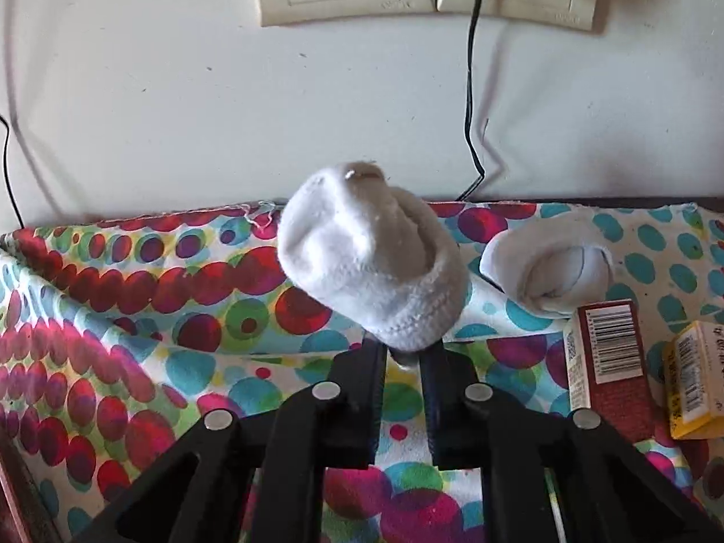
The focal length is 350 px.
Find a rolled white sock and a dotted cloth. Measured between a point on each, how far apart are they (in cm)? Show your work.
Rolled white sock: at (370, 258), depth: about 8.1 cm
Dotted cloth: at (121, 291), depth: about 17.4 cm
Gap in the image plane: about 17.9 cm
Depth gap = 17.4 - 8.1 = 9.3 cm
Total distance = sqrt(gap in the image plane^2 + depth gap^2) = sqrt(17.9^2 + 9.3^2) = 20.2 cm
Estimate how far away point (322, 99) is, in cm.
18.0
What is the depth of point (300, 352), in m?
0.156
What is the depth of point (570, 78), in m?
0.175
